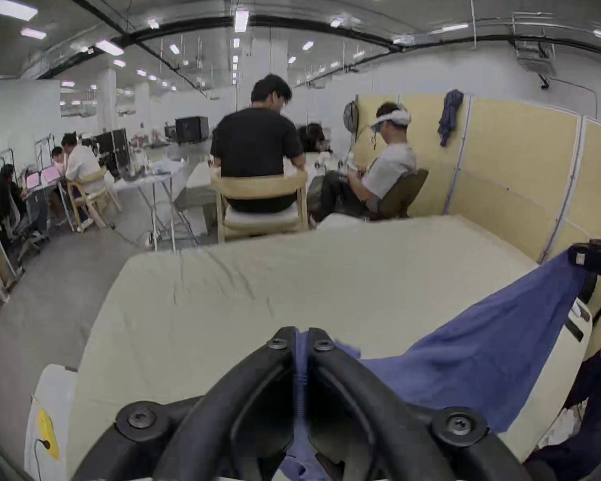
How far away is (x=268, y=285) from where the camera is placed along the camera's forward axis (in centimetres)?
74.5

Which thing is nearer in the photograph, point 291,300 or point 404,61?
point 291,300

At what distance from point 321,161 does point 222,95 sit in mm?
6407

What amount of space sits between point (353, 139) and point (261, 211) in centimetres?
249.9

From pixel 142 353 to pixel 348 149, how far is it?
11.788 feet

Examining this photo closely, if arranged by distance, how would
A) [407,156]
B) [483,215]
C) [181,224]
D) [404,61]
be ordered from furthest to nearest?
[404,61] → [181,224] → [483,215] → [407,156]

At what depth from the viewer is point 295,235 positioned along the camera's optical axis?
40.40 inches

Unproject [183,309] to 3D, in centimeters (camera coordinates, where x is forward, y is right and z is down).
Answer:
(63.0, -37.1, 22.0)

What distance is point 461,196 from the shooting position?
1562 millimetres

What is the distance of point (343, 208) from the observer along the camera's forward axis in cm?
183.7

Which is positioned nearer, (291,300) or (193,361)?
(193,361)

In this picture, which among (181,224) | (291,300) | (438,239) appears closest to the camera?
(291,300)

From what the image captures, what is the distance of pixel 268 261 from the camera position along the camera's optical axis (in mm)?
858

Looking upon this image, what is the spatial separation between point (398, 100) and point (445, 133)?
860mm

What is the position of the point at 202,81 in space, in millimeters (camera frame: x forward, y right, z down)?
(5689, -3296, -5201)

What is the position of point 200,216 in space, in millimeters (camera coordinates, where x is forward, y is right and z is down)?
(1905, -915, -214)

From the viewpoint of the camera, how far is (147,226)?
2.136 meters

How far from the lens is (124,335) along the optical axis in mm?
502

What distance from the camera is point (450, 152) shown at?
158.7 cm

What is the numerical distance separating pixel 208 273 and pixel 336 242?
55.4 centimetres

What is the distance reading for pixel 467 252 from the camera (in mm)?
901

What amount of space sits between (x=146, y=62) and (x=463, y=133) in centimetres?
866.9

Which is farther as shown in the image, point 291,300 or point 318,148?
point 318,148
